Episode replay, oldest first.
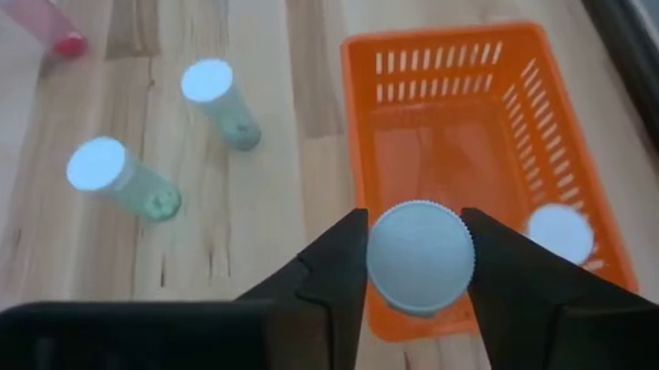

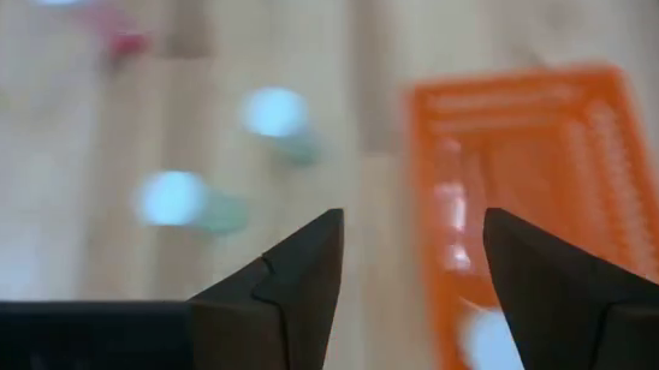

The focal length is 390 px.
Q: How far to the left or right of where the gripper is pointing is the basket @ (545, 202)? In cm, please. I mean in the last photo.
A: 9.0 to the right
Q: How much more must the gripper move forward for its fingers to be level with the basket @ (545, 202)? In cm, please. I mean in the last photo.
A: 11.2
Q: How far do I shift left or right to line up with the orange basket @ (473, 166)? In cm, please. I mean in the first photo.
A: 4.8 to the right
